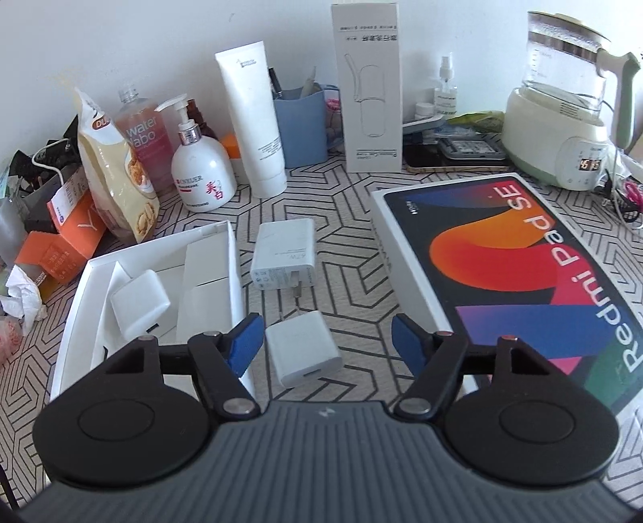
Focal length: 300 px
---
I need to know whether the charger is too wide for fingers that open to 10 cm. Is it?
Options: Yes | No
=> No
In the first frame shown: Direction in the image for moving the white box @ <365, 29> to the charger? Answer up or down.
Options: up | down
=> down
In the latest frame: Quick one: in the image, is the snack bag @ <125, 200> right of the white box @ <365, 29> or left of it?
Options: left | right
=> left
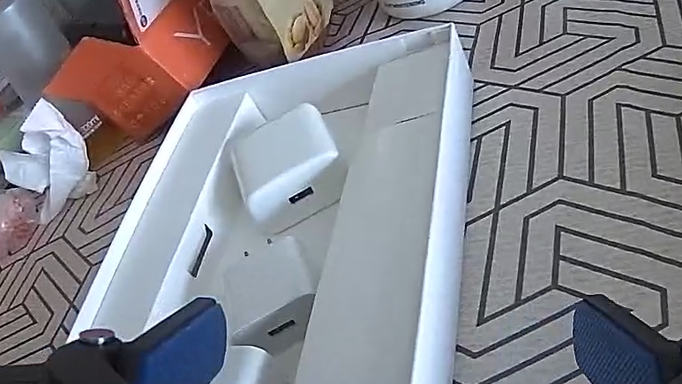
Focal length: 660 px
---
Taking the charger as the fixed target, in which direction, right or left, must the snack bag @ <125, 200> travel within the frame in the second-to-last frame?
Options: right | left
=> right
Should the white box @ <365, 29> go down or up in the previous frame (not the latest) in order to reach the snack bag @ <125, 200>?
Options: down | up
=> down
